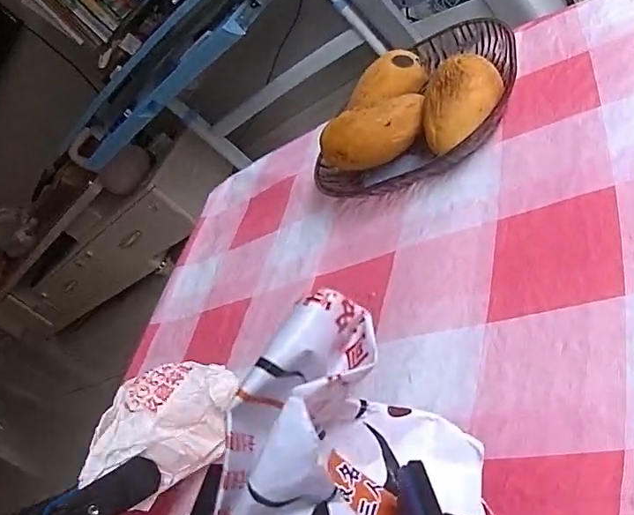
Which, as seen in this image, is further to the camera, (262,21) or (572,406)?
(262,21)

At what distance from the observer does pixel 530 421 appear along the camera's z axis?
0.157 metres

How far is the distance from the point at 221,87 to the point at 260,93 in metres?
0.241

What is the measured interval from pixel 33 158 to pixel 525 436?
7.733 ft

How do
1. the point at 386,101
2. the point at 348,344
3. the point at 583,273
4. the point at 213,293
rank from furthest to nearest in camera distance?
the point at 213,293 > the point at 386,101 > the point at 583,273 > the point at 348,344

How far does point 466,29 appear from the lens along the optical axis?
0.320 metres

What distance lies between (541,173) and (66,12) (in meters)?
1.477

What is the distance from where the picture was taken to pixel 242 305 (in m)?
0.344

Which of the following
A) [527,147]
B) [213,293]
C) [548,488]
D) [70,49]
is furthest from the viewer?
[70,49]

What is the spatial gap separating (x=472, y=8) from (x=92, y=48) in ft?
3.318

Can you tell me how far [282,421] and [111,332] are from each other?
2.044m

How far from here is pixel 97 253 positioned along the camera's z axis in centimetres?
182.8

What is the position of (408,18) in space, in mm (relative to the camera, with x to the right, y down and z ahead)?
(196, -529, 1096)

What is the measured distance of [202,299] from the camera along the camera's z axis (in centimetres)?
39.1

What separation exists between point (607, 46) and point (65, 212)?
1802 millimetres

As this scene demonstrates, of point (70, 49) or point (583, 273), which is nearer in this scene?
point (583, 273)

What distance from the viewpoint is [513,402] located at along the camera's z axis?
0.546 ft

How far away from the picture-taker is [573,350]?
0.162 metres

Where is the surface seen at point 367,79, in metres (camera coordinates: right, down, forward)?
(0.032, -0.115, 0.337)

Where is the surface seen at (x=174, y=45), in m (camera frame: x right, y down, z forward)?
(-0.289, -0.447, 1.039)

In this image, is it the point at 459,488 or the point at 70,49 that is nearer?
the point at 459,488

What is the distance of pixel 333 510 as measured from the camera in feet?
0.304

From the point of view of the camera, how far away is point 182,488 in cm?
26.2
